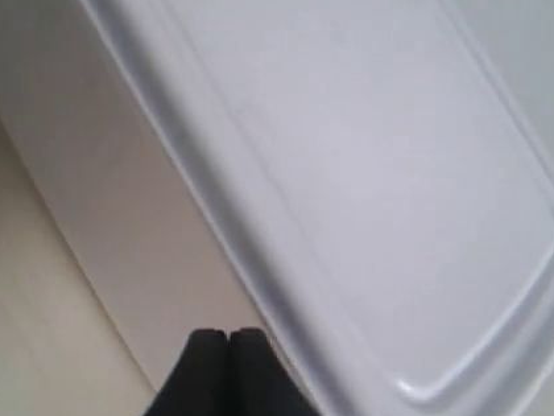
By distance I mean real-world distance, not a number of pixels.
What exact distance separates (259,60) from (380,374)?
8.1cm

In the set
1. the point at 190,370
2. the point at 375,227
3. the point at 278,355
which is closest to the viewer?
the point at 190,370

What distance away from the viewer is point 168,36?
14.9cm

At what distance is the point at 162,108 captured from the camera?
14.2 cm

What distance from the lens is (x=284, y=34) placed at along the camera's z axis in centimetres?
17.6

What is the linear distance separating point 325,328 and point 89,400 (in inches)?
2.76

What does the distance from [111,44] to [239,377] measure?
8.4cm

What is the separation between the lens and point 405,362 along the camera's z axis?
150 mm

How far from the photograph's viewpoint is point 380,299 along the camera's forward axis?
0.509ft

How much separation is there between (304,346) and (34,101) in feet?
0.32

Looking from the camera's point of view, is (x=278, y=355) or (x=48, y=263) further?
(x=48, y=263)

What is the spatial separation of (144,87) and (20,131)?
5.9 cm

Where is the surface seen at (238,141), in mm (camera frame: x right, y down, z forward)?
(-9, -15, 147)

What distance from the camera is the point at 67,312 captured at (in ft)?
0.57

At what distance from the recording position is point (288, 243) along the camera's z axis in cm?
14.3

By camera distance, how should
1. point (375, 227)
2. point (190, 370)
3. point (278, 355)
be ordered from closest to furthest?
point (190, 370) < point (278, 355) < point (375, 227)

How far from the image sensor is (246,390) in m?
0.09

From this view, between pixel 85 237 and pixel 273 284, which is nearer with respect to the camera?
pixel 273 284

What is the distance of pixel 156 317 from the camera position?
0.549ft

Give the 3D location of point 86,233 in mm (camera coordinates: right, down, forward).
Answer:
(-52, 7, 176)

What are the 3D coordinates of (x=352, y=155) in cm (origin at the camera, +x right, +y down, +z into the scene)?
(2.0, -1.4, 17.3)

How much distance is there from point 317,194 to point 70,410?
0.08 metres

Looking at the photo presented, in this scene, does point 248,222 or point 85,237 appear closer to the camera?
point 248,222
